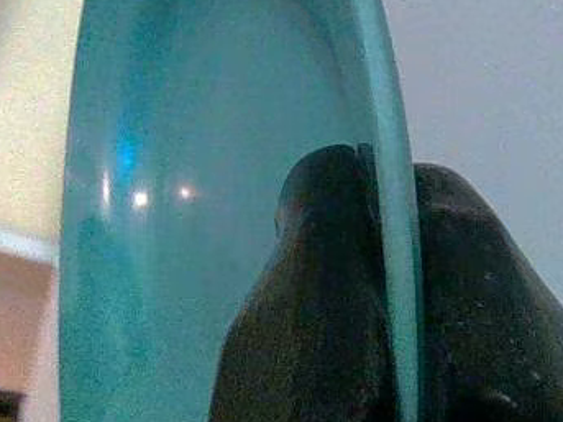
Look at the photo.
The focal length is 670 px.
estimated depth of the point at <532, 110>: 7.2 inches
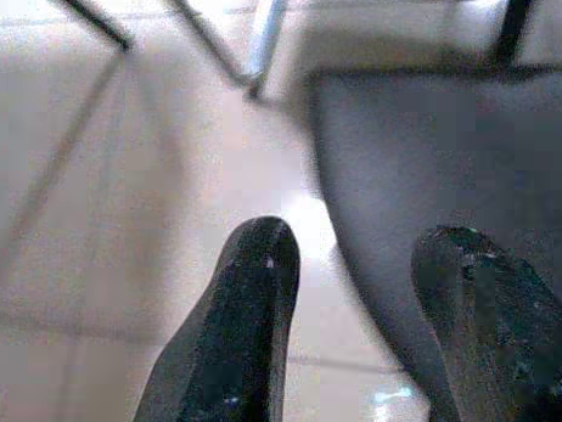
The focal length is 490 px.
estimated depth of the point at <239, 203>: 30.9 inches
